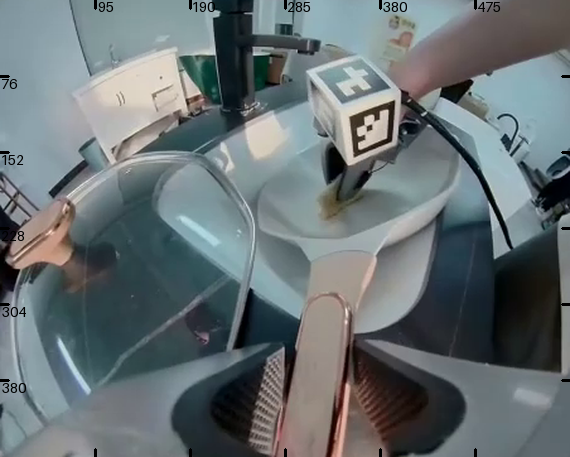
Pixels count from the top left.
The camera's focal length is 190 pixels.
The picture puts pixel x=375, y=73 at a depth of 13.9 cm.
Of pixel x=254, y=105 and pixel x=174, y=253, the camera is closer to pixel x=174, y=253.
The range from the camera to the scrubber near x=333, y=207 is 30.2 cm.
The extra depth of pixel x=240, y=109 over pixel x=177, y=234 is 12.2 cm.
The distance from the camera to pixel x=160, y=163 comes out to 22.0 cm.
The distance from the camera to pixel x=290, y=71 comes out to 99.0 cm.
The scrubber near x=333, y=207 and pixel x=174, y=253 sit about 23.4 cm from each other.
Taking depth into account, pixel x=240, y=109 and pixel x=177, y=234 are 23.6 cm apart.
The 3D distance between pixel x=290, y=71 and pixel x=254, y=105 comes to 101.4 cm.
